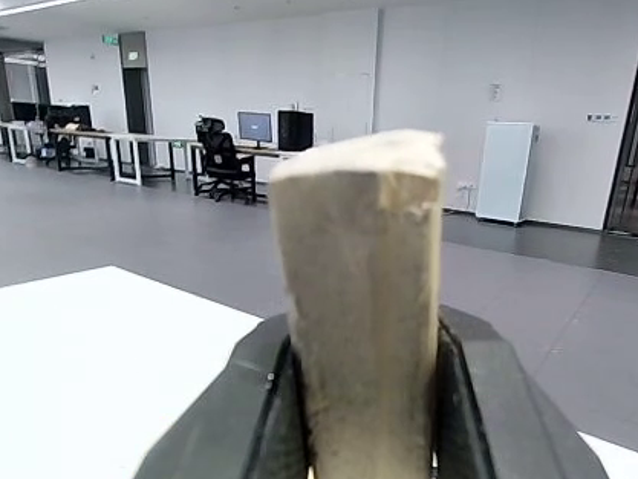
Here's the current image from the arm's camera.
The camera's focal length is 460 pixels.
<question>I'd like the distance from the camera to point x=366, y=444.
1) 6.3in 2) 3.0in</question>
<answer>2</answer>
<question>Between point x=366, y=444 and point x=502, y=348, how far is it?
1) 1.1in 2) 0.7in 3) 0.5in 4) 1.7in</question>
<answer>1</answer>
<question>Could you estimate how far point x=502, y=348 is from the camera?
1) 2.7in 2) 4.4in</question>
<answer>1</answer>
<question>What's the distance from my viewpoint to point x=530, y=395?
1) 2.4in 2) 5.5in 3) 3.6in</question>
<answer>1</answer>
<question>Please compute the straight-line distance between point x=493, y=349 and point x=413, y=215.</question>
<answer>1.0in</answer>
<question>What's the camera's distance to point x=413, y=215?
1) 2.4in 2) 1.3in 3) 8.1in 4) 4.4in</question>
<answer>1</answer>
